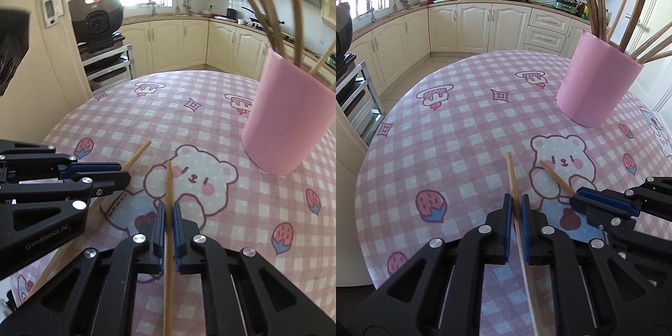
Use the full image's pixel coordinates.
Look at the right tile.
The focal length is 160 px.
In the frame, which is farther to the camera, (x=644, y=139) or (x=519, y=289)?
(x=644, y=139)

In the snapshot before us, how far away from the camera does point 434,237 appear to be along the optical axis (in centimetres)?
10.6

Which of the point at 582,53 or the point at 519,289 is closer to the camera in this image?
the point at 519,289

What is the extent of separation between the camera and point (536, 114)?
17.8 cm

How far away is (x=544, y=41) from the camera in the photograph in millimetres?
1221

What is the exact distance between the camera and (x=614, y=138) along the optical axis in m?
0.177

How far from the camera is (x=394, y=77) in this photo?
1141 mm

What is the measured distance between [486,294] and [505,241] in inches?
2.39

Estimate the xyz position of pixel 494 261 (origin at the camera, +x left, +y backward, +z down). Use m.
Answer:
(0.005, -0.071, 0.048)

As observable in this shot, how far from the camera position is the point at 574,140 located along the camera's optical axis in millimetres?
166

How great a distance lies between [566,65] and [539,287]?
363 mm

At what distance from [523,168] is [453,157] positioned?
0.064 meters

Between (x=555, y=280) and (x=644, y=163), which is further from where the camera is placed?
(x=644, y=163)

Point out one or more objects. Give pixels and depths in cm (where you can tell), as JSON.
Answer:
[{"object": "metal rack", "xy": [372, 88]}, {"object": "pink holder", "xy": [597, 82], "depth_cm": 12.6}]

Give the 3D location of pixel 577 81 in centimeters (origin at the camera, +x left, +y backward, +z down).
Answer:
(-8.0, -14.4, -9.5)

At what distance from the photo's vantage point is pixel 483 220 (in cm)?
11.8

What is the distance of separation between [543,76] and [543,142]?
142 mm

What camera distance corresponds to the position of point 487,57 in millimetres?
245
